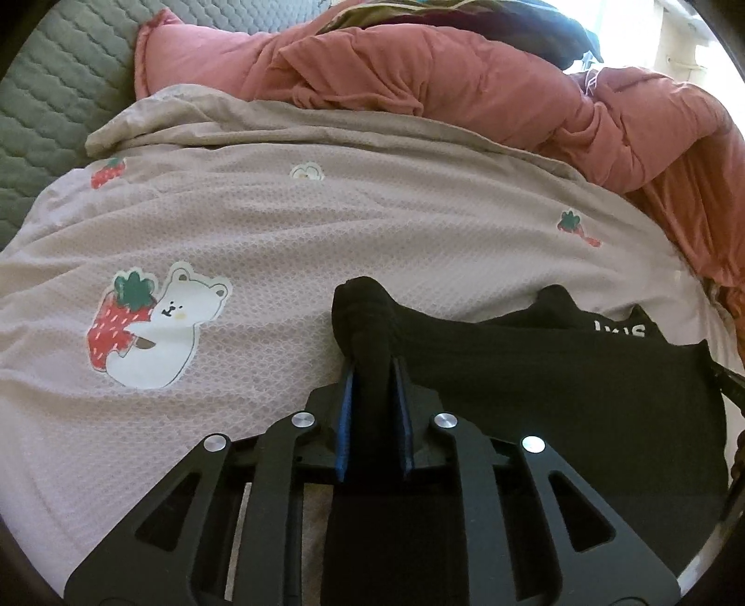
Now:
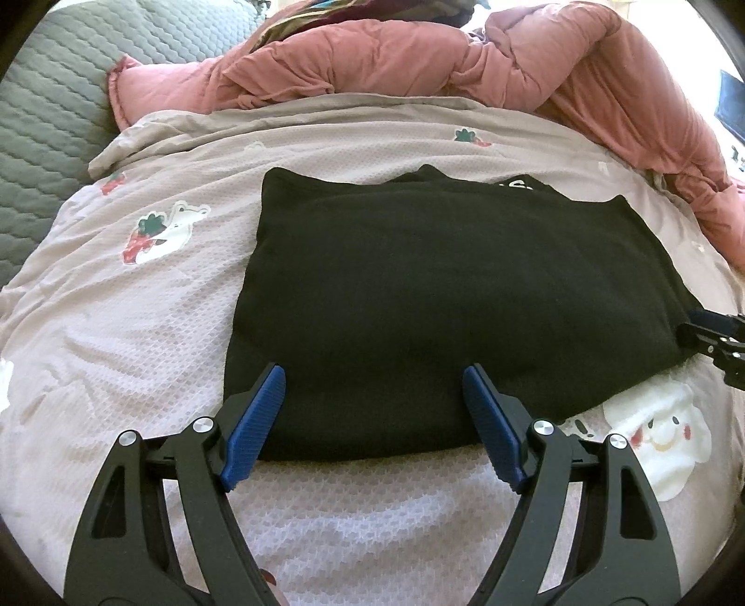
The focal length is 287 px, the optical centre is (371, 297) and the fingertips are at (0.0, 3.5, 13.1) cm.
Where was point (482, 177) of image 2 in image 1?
[604, 306]
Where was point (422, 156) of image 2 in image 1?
[544, 258]
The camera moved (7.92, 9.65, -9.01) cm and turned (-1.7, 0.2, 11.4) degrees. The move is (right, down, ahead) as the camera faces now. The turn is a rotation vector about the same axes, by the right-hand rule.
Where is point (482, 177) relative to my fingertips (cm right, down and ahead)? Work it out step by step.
In image 1: (604, 306)
Lens distortion: too large to triangulate
Estimated depth ≈ 28.2 cm
Right of the camera ≈ 12.3 cm
Down from the camera ≈ -13.2 cm
From the fingertips = (right, down, depth) - fingertips = (12.3, -13.2, 28.2) - (0.0, 3.5, 13.1) = (12.3, -16.7, 15.1) cm
Between the fingers? no
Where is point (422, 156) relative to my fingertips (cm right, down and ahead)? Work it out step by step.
In image 1: (544, 258)
Lens distortion: too large to triangulate
Estimated depth ≈ 30.3 cm
Right of the camera ≈ 5.8 cm
Down from the camera ≈ -16.4 cm
From the fingertips = (right, down, depth) - fingertips = (5.8, -16.4, 30.3) - (0.0, 3.5, 13.1) = (5.8, -19.9, 17.2) cm
Between the fingers? no
